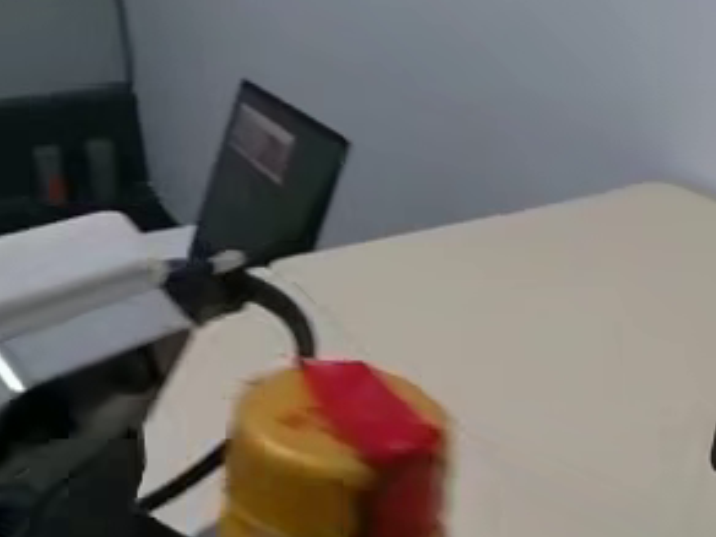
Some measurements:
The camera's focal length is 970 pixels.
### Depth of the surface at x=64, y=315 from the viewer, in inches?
5.9 in

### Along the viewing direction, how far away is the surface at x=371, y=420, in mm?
118 mm

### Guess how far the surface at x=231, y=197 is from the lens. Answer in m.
1.070 m

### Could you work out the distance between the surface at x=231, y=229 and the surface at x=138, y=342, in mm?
914 mm

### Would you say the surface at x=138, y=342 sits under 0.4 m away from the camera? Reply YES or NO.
YES

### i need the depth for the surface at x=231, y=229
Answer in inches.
41.7 in

